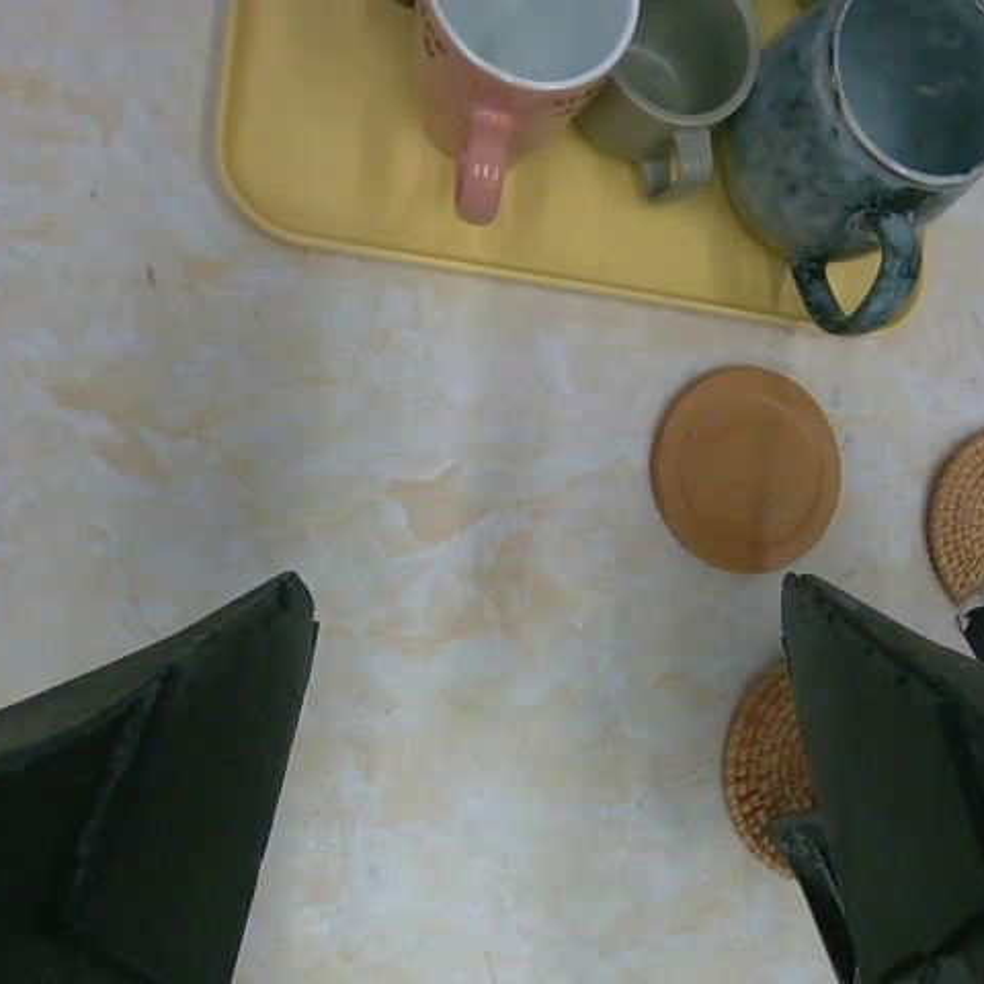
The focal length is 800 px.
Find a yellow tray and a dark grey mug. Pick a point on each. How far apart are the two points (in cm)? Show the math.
Yellow tray: pixel (331, 162), depth ≈ 30.8 cm
Dark grey mug: pixel (872, 154), depth ≈ 27.3 cm
Difference in the image plane ≈ 19.6 cm
Depth difference = 30.8 − 27.3 = 3.5 cm
Total distance = √(difference in the image plane² + depth difference²) = √(19.6² + 3.5²) = 19.9 cm
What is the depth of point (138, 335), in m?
0.290
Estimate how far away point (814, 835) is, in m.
0.304
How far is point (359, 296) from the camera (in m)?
0.312
